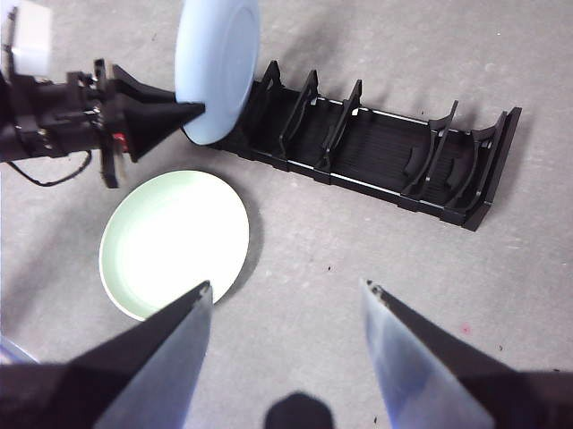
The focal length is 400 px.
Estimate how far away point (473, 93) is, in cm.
53.0
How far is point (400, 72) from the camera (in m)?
0.564
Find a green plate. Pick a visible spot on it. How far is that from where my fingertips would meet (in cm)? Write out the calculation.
Where the fingertips would meet: pixel (296, 309), depth: about 12.3 cm
Green plate: pixel (175, 237), depth: about 53.7 cm
Forward = object depth - fingertip depth = 53.7 - 12.3 = 41.4 cm
Right of the fingertips: about -15.8 cm
Down from the fingertips: about 0.3 cm
Total distance = sqrt(forward^2 + right^2 + down^2) = sqrt(41.4^2 + (-15.8)^2 + 0.3^2) = 44.3 cm
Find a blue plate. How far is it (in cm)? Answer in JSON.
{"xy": [217, 66], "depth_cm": 40.2}
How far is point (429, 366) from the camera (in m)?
0.086
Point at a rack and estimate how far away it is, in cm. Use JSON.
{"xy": [375, 152], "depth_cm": 52.0}
